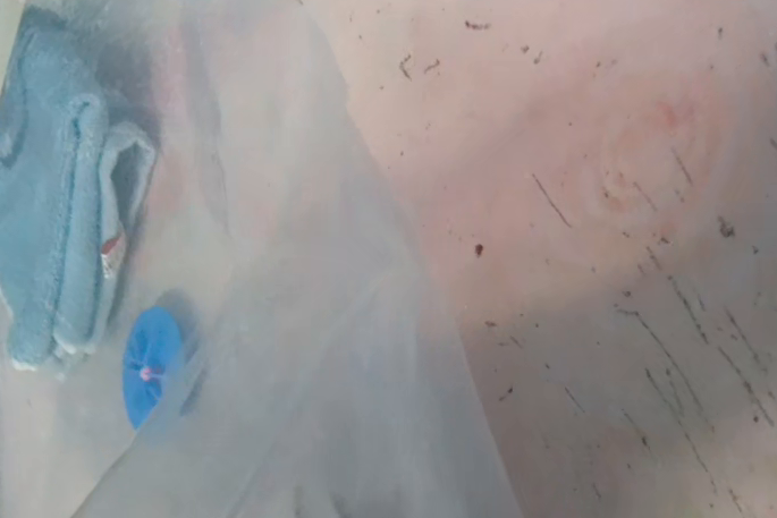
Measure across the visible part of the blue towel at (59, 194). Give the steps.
Physical size ≈ 15.8 cm
Edge pixels: (15, 364), (94, 61)
Size in pixels = √((94 − 15)² + (364 − 61)²) = 313 px
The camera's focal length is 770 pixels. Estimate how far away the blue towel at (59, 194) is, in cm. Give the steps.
Distance = focal length × physical size ÷ size in pixels = 770 × 15.8 ÷ 313 = 38.9 cm
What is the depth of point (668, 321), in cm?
17.9
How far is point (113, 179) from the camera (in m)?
0.347
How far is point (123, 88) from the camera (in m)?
0.354
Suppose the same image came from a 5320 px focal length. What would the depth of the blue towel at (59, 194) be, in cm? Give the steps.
Distance = focal length × physical size ÷ size in pixels = 5320 × 15.8 ÷ 313 = 268.5 cm
